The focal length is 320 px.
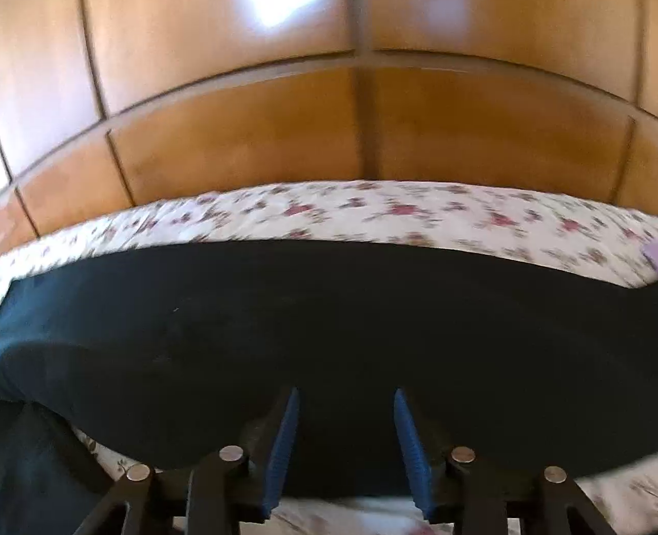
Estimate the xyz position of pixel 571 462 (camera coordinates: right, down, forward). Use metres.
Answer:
(0.117, 0.089, 0.096)

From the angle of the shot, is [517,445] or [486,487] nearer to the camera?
[486,487]

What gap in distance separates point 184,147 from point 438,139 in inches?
13.15

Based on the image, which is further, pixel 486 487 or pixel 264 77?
pixel 264 77

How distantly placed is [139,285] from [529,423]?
0.965ft

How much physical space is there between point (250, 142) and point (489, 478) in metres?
0.413

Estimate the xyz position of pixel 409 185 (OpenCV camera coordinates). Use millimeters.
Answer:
(89, -94, 341)

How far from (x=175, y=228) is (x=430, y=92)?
327mm

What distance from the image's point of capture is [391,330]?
17.5cm

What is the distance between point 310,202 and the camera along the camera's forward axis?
32.0 cm

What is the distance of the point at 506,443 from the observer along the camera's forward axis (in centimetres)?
11.3

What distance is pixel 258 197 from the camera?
34.5 cm

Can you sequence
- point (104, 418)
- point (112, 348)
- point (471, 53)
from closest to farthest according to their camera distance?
point (104, 418)
point (112, 348)
point (471, 53)

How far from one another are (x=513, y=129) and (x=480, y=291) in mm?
263

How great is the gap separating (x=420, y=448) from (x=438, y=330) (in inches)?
4.18

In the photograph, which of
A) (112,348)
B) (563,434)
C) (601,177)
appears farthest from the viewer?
(601,177)

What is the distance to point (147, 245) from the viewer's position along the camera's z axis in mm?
300

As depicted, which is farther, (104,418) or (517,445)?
(104,418)

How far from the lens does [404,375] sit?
15.1 cm

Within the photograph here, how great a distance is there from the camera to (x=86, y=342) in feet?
0.622

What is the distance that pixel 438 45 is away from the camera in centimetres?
27.6

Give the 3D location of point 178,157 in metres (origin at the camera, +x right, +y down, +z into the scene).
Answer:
(-0.214, -0.163, 0.399)

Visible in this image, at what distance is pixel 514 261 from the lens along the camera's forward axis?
0.714ft
